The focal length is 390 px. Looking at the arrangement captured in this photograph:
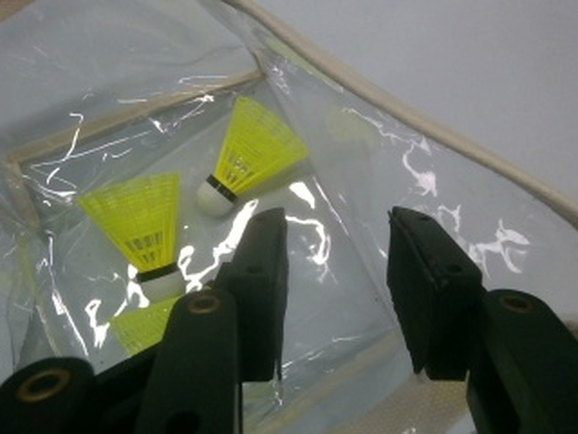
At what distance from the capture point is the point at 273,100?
0.33 metres

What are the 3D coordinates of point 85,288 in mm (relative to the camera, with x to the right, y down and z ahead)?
(-137, 48, 267)

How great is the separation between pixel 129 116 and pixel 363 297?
8.79 inches

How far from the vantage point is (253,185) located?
0.28m

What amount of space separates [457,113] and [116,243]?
0.31 meters

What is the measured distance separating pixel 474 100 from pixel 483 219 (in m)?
0.12

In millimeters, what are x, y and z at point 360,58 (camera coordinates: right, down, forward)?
(66, -146, 360)

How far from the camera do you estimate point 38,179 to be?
27.3 centimetres

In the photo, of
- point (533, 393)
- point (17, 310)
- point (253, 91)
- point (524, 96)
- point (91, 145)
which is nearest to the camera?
point (533, 393)

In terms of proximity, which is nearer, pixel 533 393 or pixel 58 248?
pixel 533 393

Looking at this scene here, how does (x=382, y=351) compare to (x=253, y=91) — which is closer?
(x=382, y=351)

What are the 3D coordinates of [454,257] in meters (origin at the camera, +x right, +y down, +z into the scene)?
(0.033, 0.008, 0.078)

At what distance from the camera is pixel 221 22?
34.4 centimetres

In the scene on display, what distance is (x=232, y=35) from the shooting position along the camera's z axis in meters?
0.34

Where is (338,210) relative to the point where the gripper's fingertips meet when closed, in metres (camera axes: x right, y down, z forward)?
(0.027, -0.013, 0.201)

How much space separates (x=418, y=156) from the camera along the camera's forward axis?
0.34m

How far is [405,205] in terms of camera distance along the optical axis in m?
0.33

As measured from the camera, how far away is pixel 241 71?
326 millimetres

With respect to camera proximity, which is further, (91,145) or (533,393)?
(91,145)

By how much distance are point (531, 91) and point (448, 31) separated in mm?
104

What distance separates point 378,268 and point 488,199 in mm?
126

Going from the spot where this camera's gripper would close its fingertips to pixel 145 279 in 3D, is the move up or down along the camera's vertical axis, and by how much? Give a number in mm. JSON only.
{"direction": "down", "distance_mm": 34}

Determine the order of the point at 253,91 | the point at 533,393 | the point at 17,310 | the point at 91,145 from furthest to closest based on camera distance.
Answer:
the point at 253,91 > the point at 91,145 > the point at 17,310 > the point at 533,393

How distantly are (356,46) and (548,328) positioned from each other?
35.0cm

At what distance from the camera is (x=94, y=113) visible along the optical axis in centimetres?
29.5

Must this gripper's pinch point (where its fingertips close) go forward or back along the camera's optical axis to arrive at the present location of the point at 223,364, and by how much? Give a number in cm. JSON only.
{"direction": "back", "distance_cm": 5.6}

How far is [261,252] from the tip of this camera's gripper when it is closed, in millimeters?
34
